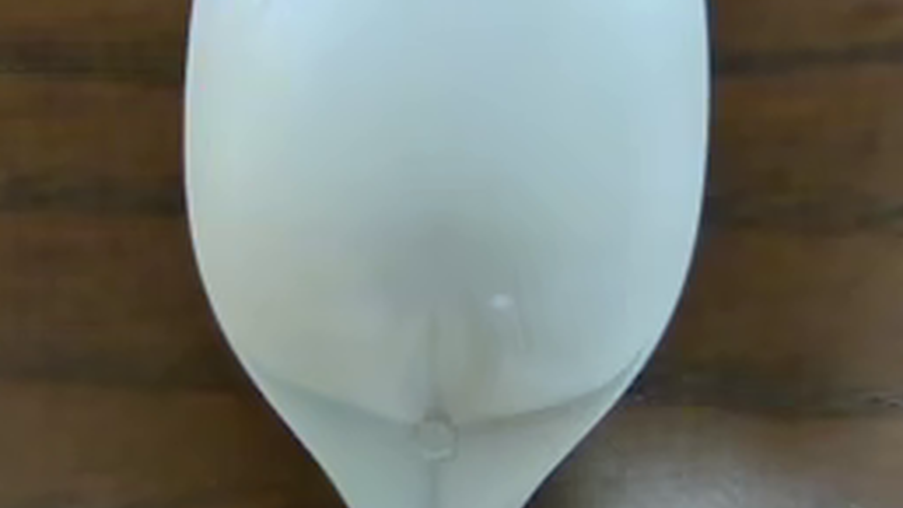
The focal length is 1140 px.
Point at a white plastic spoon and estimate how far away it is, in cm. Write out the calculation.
Pixel: (446, 85)
Opposite edges: (215, 308), (673, 308)
Size in pixels = 673 - 215 = 458 px
Real size ≈ 3.4 cm
Distance from the camera = focal length × real size / size in pixels = 1140 × 3.4 / 458 = 8.5 cm
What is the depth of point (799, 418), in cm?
8.9
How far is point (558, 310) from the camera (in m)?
0.084
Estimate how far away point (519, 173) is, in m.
0.081
